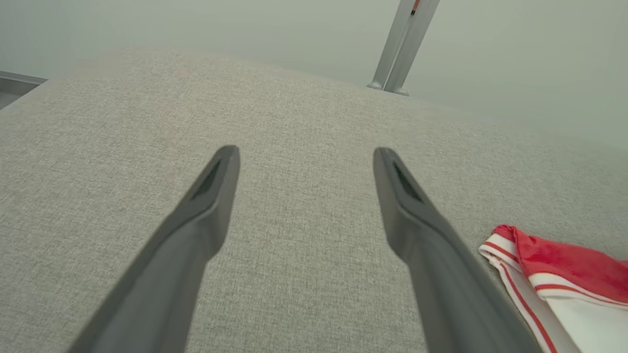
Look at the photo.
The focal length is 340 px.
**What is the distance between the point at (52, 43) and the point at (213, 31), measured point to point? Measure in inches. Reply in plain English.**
The direct distance between the point at (52, 43) and the point at (213, 31) works out to 16.1 in.

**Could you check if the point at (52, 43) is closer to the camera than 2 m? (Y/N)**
Y

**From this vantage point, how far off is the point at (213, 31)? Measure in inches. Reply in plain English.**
The camera sees the point at (213, 31) at a depth of 28.3 in.

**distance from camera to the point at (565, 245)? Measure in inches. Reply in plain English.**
The distance between the lens and the point at (565, 245) is 10.4 in.

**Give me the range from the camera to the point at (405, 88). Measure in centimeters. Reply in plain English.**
The point at (405, 88) has a depth from the camera of 81.6 cm.

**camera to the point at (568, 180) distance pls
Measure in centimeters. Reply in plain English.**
The estimated depth of the point at (568, 180) from the camera is 37.9 cm.

